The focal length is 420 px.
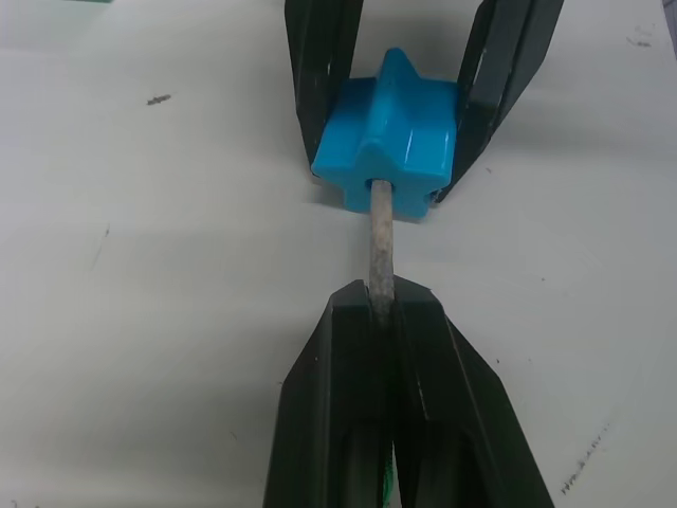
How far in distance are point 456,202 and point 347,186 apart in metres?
0.033

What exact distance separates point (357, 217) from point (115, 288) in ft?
0.223

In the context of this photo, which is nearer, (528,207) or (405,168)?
(405,168)

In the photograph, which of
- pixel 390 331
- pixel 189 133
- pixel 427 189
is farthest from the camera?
pixel 189 133

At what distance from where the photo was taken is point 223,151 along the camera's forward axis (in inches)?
4.97

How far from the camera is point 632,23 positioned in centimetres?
14.2

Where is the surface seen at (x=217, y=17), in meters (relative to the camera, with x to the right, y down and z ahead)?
(-0.044, -0.085, 0.149)

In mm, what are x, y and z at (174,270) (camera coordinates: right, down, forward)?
(-45, 5, 112)

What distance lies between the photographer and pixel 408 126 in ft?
0.324

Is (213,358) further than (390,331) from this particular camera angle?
Yes

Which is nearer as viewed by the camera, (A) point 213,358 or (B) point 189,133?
(A) point 213,358

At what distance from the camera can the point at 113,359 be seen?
10.4cm

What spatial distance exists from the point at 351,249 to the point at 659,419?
83 millimetres

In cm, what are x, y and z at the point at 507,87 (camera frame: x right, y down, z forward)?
(3.9, -3.8, 9.5)

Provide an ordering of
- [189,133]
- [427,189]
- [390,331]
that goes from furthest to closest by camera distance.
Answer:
[189,133], [427,189], [390,331]

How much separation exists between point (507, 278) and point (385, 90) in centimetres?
5.7

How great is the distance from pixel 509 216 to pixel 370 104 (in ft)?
0.164

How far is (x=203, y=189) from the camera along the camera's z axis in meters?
0.121

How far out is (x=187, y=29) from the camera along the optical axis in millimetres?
147

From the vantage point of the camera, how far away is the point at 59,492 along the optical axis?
0.093 meters

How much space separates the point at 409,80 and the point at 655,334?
87 millimetres

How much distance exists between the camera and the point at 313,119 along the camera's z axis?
0.105m

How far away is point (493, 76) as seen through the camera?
94 millimetres
